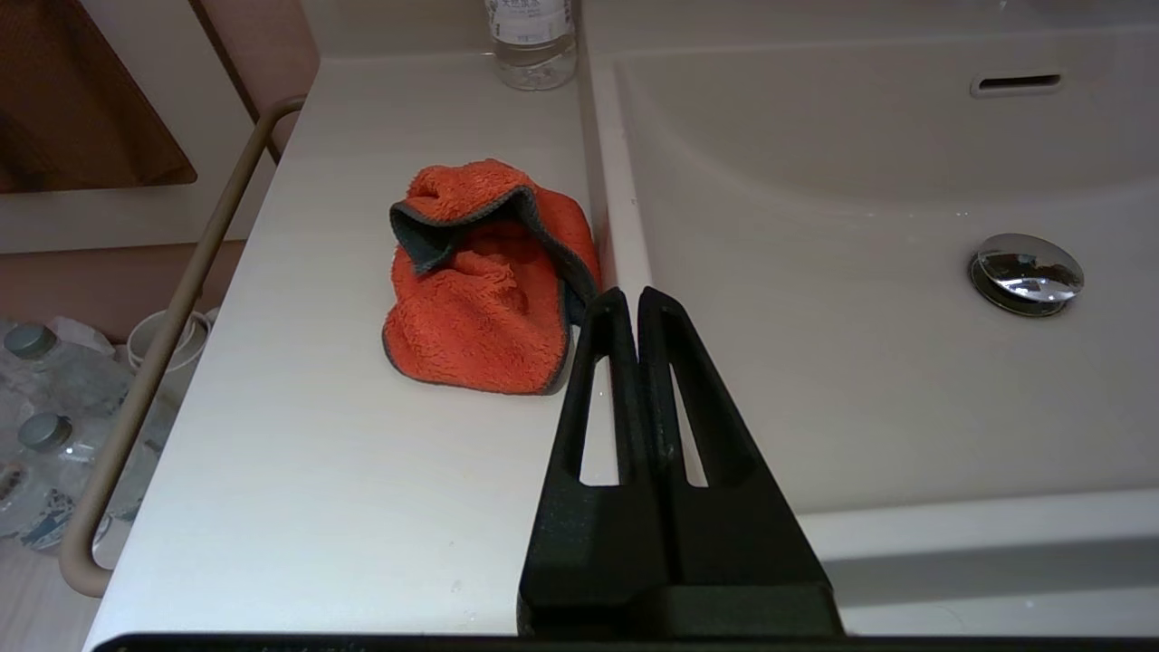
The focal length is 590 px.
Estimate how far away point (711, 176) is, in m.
0.435
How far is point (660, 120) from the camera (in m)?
0.414
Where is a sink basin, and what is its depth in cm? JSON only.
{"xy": [818, 166], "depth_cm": 43.8}
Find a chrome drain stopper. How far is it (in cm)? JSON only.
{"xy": [1024, 273], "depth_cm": 40.5}
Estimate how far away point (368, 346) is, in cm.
31.2
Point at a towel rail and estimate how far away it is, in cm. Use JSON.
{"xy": [86, 576], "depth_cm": 26.6}
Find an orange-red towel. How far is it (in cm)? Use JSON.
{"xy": [496, 265], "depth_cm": 28.9}
